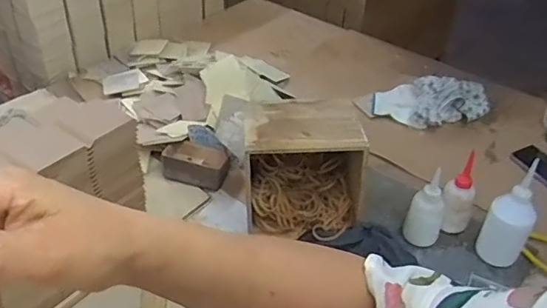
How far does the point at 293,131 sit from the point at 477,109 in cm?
60.0

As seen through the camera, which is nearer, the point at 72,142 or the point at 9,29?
the point at 72,142

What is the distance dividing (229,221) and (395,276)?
25.55 inches

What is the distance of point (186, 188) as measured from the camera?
1.01 m

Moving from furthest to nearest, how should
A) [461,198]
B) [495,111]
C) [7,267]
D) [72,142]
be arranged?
[495,111] → [461,198] → [72,142] → [7,267]

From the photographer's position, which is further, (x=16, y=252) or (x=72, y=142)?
(x=72, y=142)

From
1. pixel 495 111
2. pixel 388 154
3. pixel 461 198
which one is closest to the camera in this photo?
pixel 461 198

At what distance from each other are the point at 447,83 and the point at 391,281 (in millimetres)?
950

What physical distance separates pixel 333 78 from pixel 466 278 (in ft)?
2.44

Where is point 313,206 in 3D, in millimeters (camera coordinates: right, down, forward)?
(72, 94, 906)

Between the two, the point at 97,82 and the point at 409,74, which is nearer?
the point at 97,82

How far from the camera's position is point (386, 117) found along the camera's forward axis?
122.1 centimetres

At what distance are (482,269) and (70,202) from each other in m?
0.80

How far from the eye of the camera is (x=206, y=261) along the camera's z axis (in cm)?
30.2

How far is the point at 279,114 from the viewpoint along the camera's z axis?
88.0 centimetres

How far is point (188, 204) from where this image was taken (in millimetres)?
989

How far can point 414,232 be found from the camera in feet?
3.10

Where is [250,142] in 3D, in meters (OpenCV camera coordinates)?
(-0.037, -0.018, 0.809)

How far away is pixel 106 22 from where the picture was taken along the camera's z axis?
133.6cm

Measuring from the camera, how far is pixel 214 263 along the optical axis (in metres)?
0.30

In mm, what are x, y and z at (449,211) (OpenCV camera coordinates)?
(313, 102, 904)

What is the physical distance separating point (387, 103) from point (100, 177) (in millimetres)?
747

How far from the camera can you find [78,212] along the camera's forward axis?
0.25 meters
